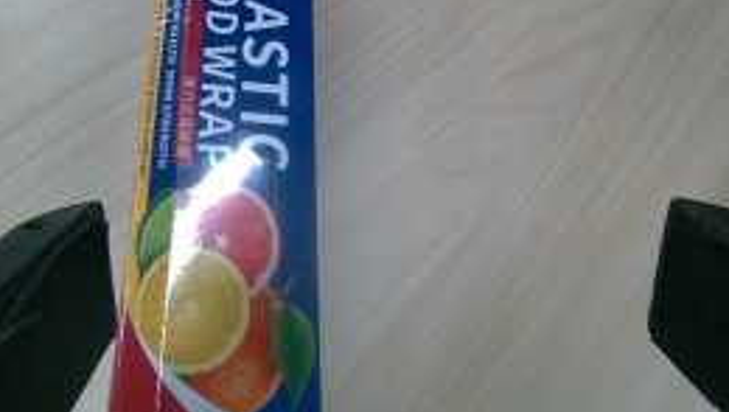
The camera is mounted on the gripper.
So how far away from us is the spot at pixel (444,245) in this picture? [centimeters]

approx. 22.7 centimeters

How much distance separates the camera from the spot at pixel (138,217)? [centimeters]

approx. 15.6 centimeters

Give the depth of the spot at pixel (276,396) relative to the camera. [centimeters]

approx. 14.4 centimeters

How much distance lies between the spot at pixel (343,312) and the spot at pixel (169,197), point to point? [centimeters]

approx. 8.0 centimeters

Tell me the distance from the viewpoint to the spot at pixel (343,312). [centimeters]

approx. 21.1 centimeters

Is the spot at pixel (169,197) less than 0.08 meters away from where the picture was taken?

no

